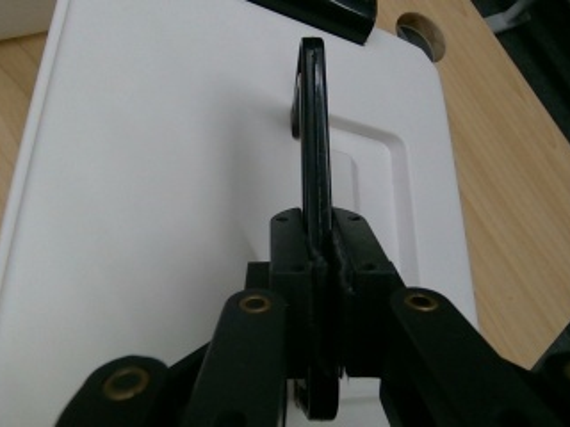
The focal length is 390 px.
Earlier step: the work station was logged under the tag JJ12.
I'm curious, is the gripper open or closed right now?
It is closed around a thin black object.
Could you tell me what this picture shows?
A black robotic gripper holds a thin, dark, flat object edge-on above a smooth white panel with a recessed area, on a light wooden surface, with another glossy black object near the top.
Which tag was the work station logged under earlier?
The work station was logged under the tag JJ12.
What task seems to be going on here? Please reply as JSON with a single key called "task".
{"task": "picking up or placing a thin black object over a white panel"}
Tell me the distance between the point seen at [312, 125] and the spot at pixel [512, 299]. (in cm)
25.2 cm.
